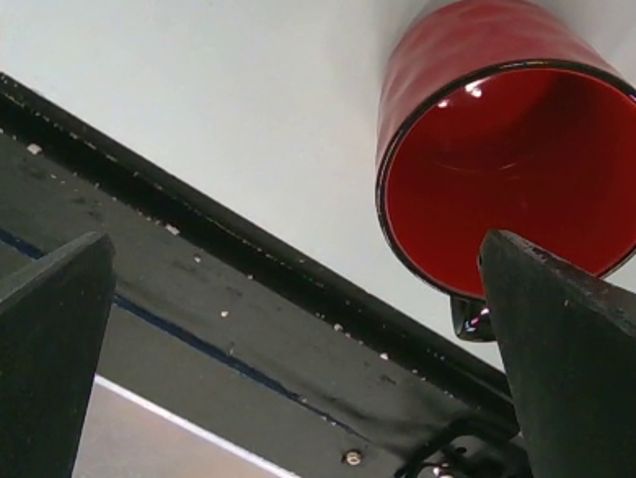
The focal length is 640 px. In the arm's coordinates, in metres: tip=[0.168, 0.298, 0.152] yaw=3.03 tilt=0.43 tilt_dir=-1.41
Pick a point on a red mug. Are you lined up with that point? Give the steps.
Red mug: at (512, 131)
Spot straight below the gripper: (339, 65)
Error right in the picture: about 0.074 m
Error up in the picture: about -0.026 m
Picture right, in the arm's axes = (cos(yaw), sin(yaw)) = (cos(3.03), sin(3.03)) = (-0.994, 0.111)
Picture up, in the arm's axes = (-sin(yaw), cos(yaw)) = (-0.111, -0.994)
Move = error right * picture right + error up * picture up = 0.074 * (-0.994, 0.111) + (-0.026) * (-0.111, -0.994) = (-0.071, 0.034) m
Goal = tip + move = (0.168, 0.298) + (-0.071, 0.034) = (0.097, 0.332) m
Length of the move = sqrt((-0.071)^2 + 0.034^2) = 0.079 m
Lined up (within 0.02 m)? 0.079 >= 0.02, so no
